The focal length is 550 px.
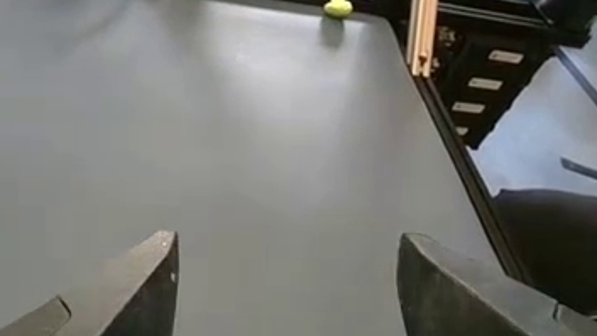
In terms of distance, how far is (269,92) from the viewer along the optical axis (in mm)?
500

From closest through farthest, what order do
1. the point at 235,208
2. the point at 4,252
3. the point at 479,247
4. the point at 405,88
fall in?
the point at 4,252 → the point at 235,208 → the point at 479,247 → the point at 405,88

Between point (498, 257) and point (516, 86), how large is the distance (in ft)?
1.351

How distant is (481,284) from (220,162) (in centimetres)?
34.9

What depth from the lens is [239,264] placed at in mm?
364

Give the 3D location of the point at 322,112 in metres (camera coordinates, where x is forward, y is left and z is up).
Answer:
(0.503, -0.020, 0.051)

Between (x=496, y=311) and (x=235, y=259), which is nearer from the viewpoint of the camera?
(x=496, y=311)

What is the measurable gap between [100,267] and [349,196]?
0.199m

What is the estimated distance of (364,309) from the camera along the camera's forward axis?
1.216 feet

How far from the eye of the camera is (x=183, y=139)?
42.6cm

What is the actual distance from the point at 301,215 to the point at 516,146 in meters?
1.913

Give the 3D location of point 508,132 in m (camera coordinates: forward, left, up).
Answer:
(2.188, -0.795, 0.137)

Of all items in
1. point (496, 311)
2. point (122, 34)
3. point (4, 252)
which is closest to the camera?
point (496, 311)

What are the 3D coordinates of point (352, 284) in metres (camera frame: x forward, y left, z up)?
(0.382, -0.036, -0.080)

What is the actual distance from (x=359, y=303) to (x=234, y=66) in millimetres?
252

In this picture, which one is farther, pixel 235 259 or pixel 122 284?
pixel 235 259

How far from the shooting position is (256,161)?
434 millimetres

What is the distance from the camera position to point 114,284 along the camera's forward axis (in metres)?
0.077

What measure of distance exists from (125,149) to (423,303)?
34.2 centimetres

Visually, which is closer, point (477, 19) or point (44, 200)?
point (44, 200)

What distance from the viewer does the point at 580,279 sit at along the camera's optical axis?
619 millimetres

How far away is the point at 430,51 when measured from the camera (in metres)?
0.605

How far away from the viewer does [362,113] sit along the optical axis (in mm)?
520
